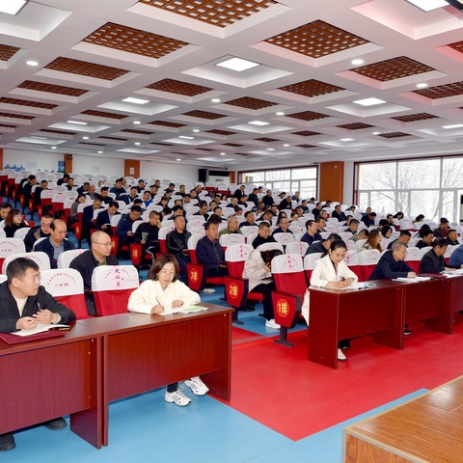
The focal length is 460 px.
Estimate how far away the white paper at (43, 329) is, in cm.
268.9
